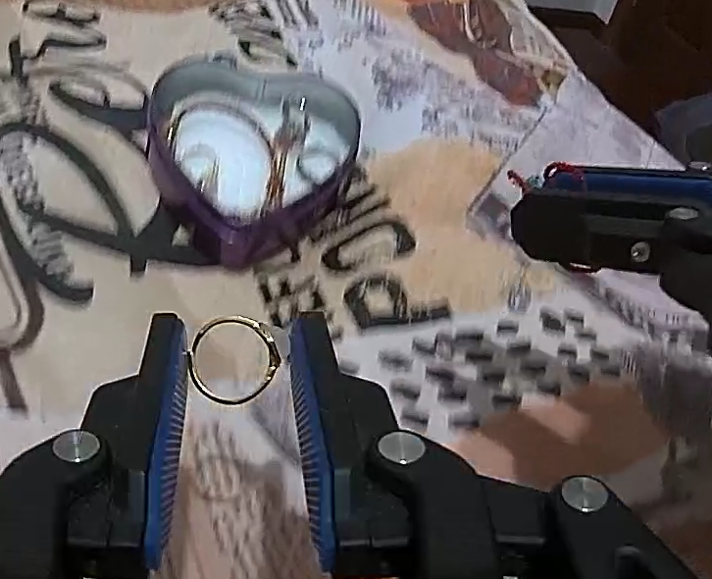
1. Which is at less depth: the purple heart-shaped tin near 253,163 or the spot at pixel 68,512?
The spot at pixel 68,512.
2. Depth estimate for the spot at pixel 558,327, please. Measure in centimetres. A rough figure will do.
25 centimetres.
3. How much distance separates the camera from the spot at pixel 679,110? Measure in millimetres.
1565 millimetres.
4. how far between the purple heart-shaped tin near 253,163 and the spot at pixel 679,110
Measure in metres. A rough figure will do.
1.71 metres.
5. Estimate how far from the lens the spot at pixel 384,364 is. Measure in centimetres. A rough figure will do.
21 centimetres.
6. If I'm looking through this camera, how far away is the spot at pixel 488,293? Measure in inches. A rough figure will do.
10 inches.
